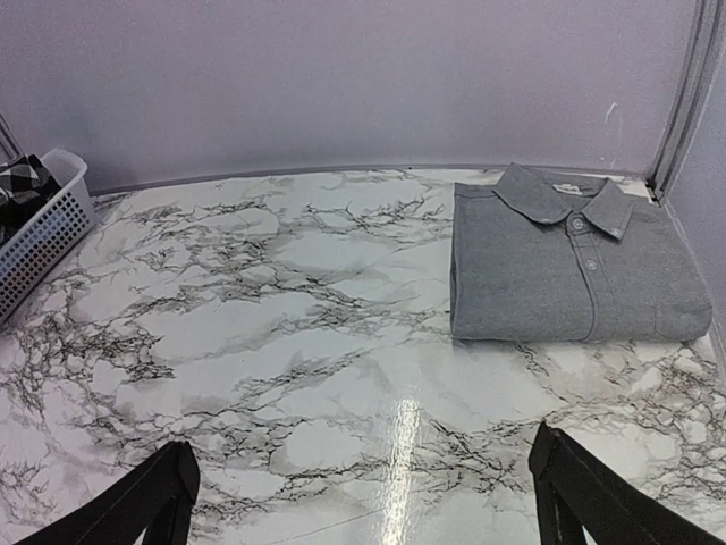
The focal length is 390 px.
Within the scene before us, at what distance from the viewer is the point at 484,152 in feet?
1.65

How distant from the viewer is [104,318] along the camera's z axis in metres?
0.43

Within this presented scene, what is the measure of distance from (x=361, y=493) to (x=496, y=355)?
0.539ft

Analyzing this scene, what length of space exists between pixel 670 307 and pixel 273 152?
21.31 inches

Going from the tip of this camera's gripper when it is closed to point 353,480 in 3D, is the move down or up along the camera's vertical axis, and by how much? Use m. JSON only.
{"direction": "down", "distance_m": 0.115}

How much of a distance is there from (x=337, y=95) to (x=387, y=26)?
115 millimetres

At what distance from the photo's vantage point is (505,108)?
0.45 meters

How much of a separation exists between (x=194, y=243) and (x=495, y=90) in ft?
1.42

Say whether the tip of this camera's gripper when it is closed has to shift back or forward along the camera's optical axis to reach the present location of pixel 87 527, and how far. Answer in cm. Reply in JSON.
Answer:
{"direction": "back", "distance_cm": 4.4}

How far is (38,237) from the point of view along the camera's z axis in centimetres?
46.4

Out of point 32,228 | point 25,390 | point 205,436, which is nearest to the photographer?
point 205,436

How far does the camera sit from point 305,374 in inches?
13.62

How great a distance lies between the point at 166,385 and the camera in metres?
0.36

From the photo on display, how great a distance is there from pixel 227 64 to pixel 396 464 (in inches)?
19.57

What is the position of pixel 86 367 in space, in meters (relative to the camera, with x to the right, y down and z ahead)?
(-0.321, 0.118, 0.385)

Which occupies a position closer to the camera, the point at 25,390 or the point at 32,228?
the point at 25,390

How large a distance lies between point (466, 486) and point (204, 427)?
9.20 inches

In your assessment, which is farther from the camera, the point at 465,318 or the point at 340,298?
the point at 340,298

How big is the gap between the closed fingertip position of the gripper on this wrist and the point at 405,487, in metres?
0.21

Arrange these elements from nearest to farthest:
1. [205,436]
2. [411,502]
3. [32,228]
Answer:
[411,502], [205,436], [32,228]

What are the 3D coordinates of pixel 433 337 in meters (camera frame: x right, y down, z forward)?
(0.073, 0.062, 0.348)

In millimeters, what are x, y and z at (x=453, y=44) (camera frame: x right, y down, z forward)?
(116, -260, 394)

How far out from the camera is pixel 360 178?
0.52 m

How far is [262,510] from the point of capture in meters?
0.27

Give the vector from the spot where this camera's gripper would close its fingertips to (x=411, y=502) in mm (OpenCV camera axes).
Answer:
(43, 125, 166)

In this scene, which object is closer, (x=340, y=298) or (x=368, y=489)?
(x=368, y=489)

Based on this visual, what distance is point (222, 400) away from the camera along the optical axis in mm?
340
